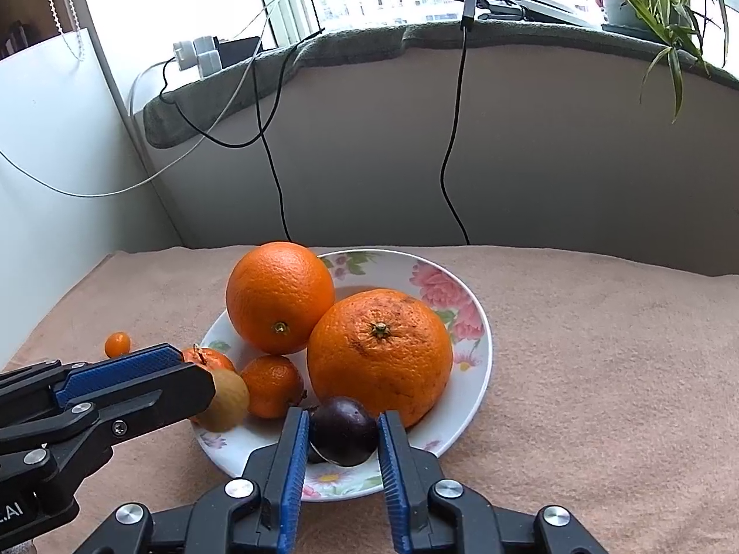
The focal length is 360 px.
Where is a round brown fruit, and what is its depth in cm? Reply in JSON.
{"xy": [227, 403], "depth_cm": 16.9}
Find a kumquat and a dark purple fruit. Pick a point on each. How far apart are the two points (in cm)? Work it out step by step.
Kumquat: pixel (118, 343), depth ≈ 29.0 cm
Dark purple fruit: pixel (343, 430), depth ≈ 11.3 cm
Offset in the image plane ≈ 20.7 cm
Depth offset = 29.0 − 11.3 = 17.7 cm
Distance = √(offset in the image plane² + depth offset²) = √(20.7² + 17.7²) = 27.2 cm
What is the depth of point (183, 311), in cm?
31.7
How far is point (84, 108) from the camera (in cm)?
37.7
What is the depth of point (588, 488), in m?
0.134
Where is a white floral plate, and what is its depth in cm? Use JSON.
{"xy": [481, 362], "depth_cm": 16.9}
